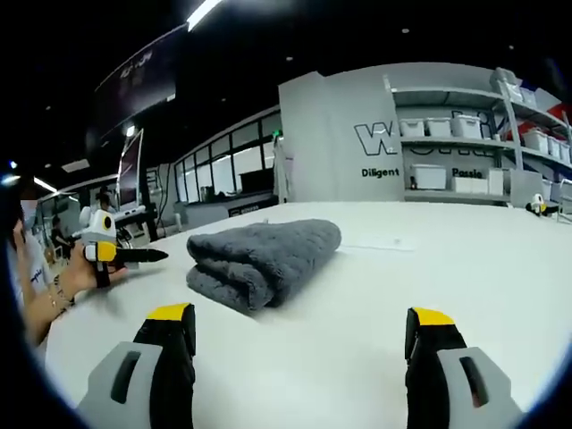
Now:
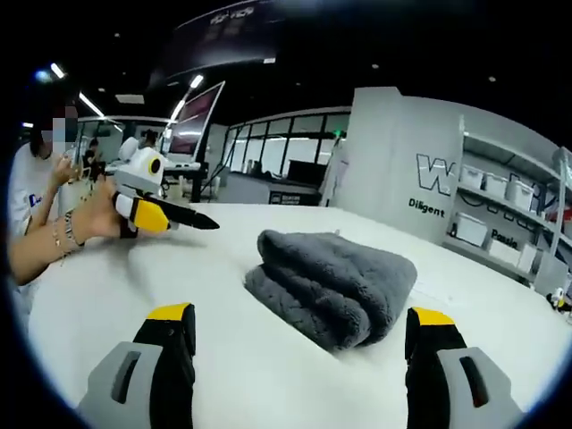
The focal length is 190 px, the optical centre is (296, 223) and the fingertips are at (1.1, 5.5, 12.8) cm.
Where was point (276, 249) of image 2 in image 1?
[198, 248]
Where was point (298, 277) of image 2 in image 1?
[214, 262]
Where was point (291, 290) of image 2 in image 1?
[213, 274]
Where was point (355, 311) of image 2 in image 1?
[248, 272]
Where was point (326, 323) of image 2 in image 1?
[237, 291]
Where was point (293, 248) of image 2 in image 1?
[206, 241]
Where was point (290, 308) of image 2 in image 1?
[214, 289]
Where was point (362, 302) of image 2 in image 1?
[253, 263]
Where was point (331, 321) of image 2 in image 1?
[239, 287]
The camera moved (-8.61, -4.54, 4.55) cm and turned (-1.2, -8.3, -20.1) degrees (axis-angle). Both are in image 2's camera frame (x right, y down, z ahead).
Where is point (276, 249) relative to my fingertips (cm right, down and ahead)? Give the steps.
Match in image 1: (198, 248)
Lens distortion: too large to triangulate
Depth: about 22.4 cm
Right of the camera = (x - centre x) * depth / focal length = (276 - 296) * 22.4 / 190 = -2.4 cm
Down from the camera = (y - centre y) * depth / focal length = (249 - 223) * 22.4 / 190 = 3.1 cm
From the fingertips = (right, down, depth) - fingertips = (-2.4, 3.1, 22.4) - (1.1, 5.5, 12.8) = (-3.5, -2.4, 9.6) cm
Between the fingers? no
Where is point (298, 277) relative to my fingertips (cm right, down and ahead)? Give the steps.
Match in image 1: (214, 262)
Lens distortion: too large to triangulate
Depth: about 19.7 cm
Right of the camera: about 0.2 cm
Down from the camera: about 5.8 cm
From the fingertips = (right, down, depth) - fingertips = (0.2, 5.8, 19.7) - (1.1, 5.5, 12.8) = (-0.9, 0.3, 6.9) cm
Between the fingers? no
